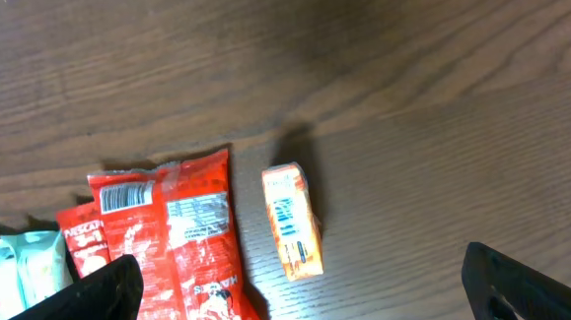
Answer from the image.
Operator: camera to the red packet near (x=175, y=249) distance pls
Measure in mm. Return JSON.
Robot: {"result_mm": 233}
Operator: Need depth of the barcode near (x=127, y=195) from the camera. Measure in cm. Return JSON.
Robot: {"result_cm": 23.9}
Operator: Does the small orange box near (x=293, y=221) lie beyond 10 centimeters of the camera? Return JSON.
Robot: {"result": true}
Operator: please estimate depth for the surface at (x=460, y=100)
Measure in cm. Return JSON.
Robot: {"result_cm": 24.8}
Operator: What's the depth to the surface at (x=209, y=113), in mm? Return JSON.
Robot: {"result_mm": 262}
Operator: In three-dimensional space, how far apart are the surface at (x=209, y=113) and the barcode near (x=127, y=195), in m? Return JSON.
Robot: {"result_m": 0.087}
